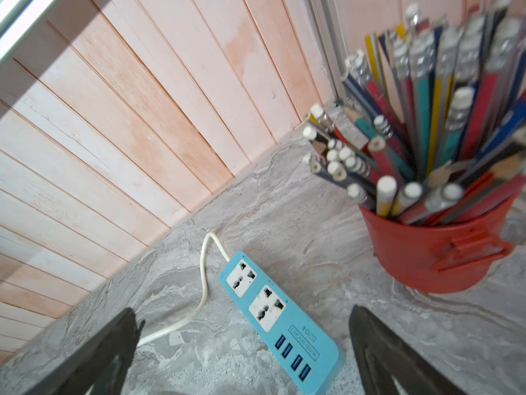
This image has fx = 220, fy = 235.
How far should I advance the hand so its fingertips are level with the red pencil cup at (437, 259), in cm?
6.1 cm
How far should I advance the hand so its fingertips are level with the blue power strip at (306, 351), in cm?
6.3 cm
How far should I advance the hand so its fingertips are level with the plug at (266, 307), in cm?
11.0 cm
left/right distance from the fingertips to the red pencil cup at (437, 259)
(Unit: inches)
Right by 5.4 in
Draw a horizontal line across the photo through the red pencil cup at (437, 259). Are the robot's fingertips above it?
No
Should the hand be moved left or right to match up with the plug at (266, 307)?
Right
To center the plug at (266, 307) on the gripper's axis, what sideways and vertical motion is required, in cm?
Right by 2.2 cm, then down by 13.3 cm
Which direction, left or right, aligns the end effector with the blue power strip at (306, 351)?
Right
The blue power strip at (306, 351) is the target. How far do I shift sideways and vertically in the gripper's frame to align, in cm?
Right by 5.6 cm, then down by 13.0 cm
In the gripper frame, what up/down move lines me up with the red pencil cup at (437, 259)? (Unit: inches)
Down by 0.9 in
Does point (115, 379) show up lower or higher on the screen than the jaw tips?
Lower
